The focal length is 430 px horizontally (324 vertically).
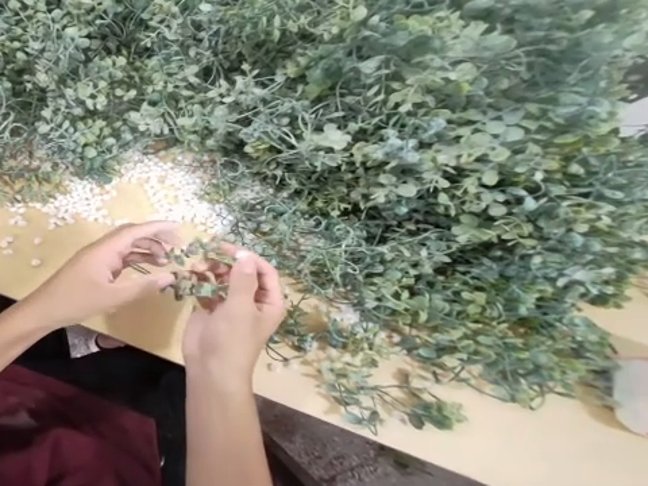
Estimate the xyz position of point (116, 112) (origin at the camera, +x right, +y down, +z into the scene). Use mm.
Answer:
(-222, -200, 445)

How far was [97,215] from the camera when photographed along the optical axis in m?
0.427

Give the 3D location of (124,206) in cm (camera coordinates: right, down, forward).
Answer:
(-20.9, -4.8, 44.9)

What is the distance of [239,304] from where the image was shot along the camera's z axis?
0.360 metres

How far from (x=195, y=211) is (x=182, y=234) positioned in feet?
0.129

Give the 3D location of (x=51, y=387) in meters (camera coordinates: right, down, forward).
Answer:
(-0.298, 0.234, 0.456)

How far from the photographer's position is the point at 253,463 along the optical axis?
1.213ft

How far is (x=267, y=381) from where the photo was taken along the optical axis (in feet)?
1.558

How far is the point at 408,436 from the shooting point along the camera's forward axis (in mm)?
532

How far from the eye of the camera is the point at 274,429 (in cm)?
127.7

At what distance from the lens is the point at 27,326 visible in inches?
11.42

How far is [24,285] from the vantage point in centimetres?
36.1

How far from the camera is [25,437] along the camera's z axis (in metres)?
0.388
